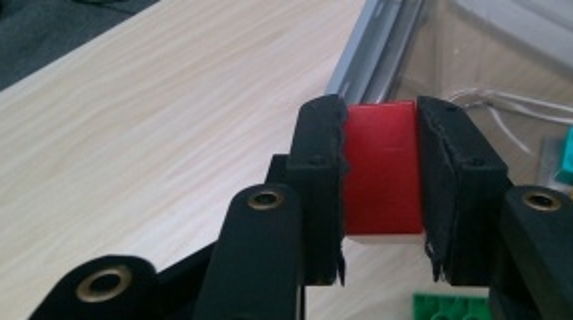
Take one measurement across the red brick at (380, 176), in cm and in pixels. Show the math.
Physical size: about 3.2 cm
Edge pixels: (377, 104), (384, 234)
Apparent size = sqrt((384 - 377)^2 + (234 - 104)^2) = 130 px
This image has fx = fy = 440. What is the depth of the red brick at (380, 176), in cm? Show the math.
Depth = focal length * physical size / apparent size = 440 * 3.2 / 130 = 10.8 cm
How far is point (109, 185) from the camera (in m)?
0.331
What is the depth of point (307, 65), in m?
0.360
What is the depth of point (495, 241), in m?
0.079
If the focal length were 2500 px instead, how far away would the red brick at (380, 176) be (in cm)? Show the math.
Depth = focal length * physical size / apparent size = 2500 * 3.2 / 130 = 61.5 cm
